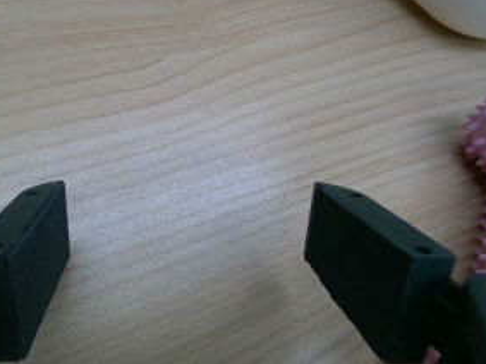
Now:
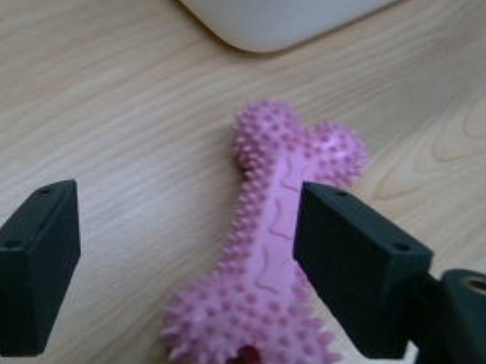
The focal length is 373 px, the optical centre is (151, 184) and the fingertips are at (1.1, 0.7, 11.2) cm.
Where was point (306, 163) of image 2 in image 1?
out of view
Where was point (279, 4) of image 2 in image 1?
out of view
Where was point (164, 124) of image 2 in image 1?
[369, 100]
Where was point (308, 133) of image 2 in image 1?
out of view
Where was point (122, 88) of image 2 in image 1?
[317, 52]
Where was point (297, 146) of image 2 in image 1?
out of view
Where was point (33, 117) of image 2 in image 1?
[216, 65]
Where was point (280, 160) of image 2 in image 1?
out of view
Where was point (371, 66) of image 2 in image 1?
out of view
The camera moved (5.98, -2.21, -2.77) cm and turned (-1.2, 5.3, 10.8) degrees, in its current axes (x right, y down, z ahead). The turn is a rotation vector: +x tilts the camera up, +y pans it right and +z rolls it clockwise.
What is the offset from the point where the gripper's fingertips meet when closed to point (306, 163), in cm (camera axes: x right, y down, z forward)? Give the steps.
In image 1: out of view, so can't triangulate
Depth ≈ 14.7 cm
Right of the camera = (x - centre x) · depth / focal length = (306 - 151) · 14.7 / 373 = 6.1 cm
Down from the camera = (y - centre y) · depth / focal length = (163 - 184) · 14.7 / 373 = -0.8 cm
From the fingertips = (right, down, depth) - fingertips = (6.1, -0.8, 14.7) - (1.1, 0.7, 11.2) = (5.0, -1.5, 3.5) cm
Between the fingers? no
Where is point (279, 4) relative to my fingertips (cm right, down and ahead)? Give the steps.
In image 1: out of view, so can't triangulate
Depth ≈ 17.9 cm
Right of the camera ≈ 6.2 cm
Down from the camera ≈ -8.8 cm
From the fingertips = (right, down, depth) - fingertips = (6.2, -8.8, 17.9) - (1.1, 0.7, 11.2) = (5.1, -9.5, 6.7) cm
Between the fingers? no
